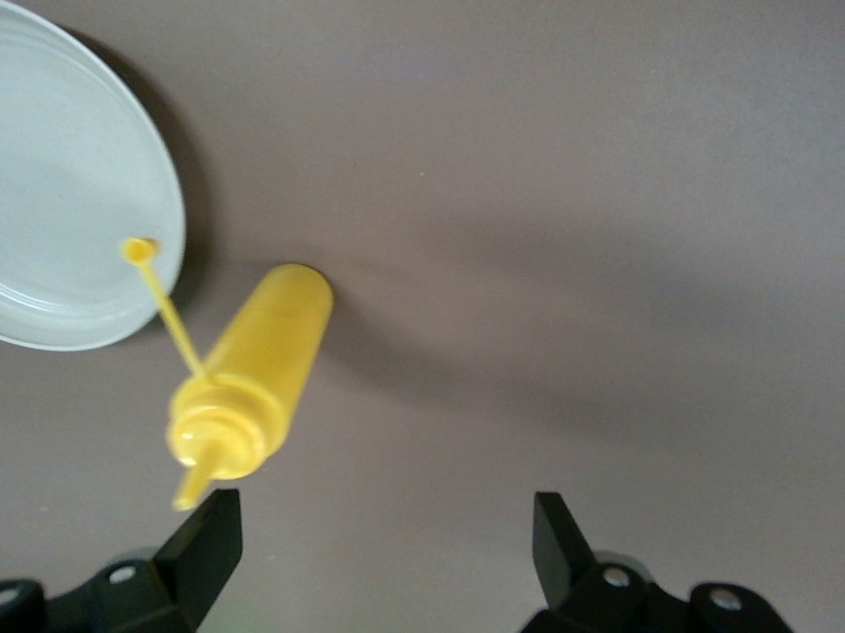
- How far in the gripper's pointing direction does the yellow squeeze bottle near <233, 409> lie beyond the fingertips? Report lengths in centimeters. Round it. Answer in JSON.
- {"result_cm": 4}
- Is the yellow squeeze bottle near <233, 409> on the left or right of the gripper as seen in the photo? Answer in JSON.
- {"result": "left"}
